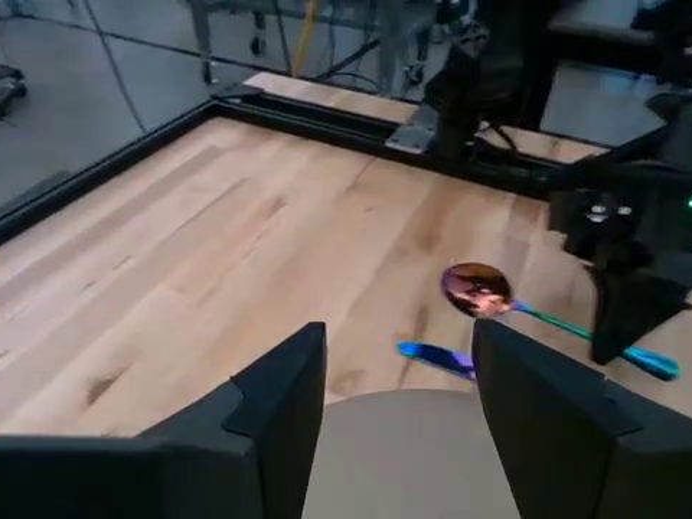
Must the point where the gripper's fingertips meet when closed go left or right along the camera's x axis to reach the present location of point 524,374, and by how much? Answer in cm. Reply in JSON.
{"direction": "right", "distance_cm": 1.8}

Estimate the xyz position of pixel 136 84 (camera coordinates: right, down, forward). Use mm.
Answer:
(-1256, -1050, 2826)

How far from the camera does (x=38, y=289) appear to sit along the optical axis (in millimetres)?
444

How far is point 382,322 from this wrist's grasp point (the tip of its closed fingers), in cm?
31.4

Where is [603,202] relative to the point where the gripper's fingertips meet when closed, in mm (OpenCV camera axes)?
(169, -61, 216)

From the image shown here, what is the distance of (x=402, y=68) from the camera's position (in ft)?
8.74

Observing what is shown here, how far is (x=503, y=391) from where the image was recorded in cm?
8.7

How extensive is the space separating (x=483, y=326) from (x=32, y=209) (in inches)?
22.21

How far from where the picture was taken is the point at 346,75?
2.94 metres

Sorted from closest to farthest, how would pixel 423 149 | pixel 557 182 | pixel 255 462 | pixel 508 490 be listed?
pixel 255 462 → pixel 508 490 → pixel 557 182 → pixel 423 149

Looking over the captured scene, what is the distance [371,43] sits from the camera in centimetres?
311.7

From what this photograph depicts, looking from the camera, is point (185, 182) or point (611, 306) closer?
point (611, 306)

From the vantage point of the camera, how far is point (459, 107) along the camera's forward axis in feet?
1.80

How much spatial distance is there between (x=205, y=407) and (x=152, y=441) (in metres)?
0.03

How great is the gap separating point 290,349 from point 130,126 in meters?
2.67

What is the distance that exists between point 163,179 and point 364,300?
32.0 centimetres

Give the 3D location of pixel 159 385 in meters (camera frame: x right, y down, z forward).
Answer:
(-0.146, 0.099, 0.367)

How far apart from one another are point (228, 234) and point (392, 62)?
2479mm

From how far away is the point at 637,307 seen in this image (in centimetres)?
33.9

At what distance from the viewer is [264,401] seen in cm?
6.7

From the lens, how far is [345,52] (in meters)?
3.19

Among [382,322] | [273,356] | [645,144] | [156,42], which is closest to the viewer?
[273,356]

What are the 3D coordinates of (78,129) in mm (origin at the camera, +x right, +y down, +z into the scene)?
(-1345, -657, 2376)

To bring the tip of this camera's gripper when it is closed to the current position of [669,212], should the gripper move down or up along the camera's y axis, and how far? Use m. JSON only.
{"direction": "up", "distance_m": 0.052}

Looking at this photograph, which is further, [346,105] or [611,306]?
[346,105]

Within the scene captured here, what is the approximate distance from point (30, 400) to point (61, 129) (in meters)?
2.46

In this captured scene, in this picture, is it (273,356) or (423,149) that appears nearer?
(273,356)
